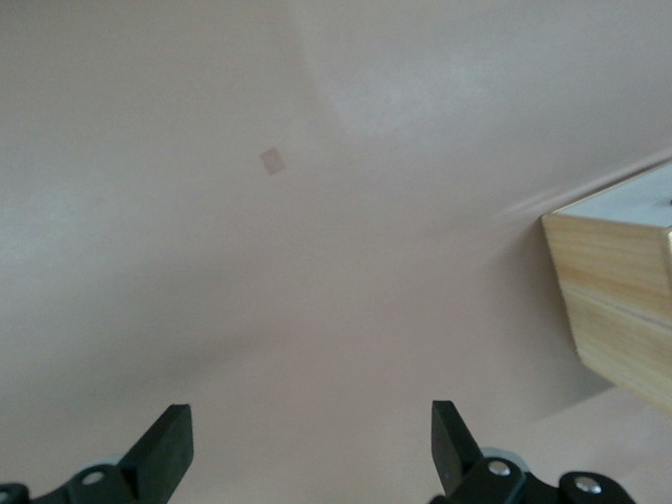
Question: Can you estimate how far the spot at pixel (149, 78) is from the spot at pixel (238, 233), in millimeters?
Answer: About 215 mm, straight-line.

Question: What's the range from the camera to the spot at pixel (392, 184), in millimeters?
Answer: Depth: 553 mm.

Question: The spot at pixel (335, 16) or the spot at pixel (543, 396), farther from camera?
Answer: The spot at pixel (543, 396) sits farther back.

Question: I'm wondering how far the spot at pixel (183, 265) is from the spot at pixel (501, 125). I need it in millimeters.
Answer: ~471 mm

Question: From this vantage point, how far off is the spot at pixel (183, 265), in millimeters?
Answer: 538 mm from the camera.

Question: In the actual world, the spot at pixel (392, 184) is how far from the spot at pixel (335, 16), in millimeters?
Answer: ~220 mm

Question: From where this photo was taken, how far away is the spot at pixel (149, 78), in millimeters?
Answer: Its depth is about 487 mm.

